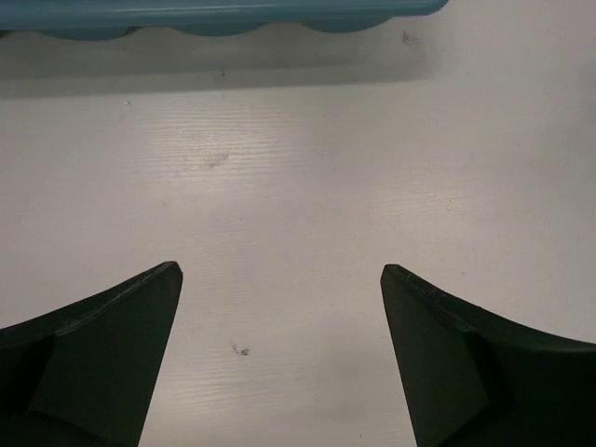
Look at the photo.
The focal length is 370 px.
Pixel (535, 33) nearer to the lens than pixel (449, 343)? no
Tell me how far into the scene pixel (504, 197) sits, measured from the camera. The depth is 37.1cm.
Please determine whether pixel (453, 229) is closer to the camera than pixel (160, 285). no
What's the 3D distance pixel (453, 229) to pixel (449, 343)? Close to 30.7cm.
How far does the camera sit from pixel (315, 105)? Pixel (315, 105) sits about 36.2cm away.
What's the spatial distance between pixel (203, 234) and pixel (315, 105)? My estimate is 16.8cm.
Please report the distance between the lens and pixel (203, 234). Around 35.3cm.
